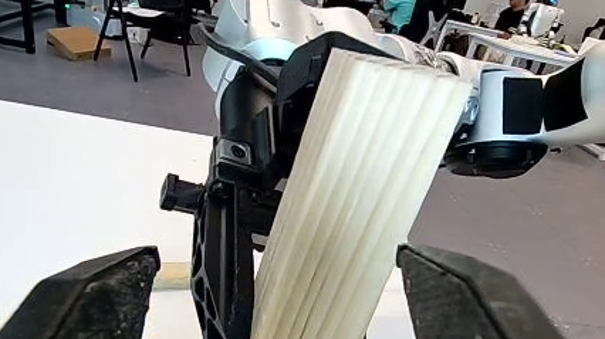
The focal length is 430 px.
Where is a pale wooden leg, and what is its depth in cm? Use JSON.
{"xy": [384, 117], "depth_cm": 11.8}
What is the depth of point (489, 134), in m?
0.308
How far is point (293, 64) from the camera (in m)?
0.181
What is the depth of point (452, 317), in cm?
7.4
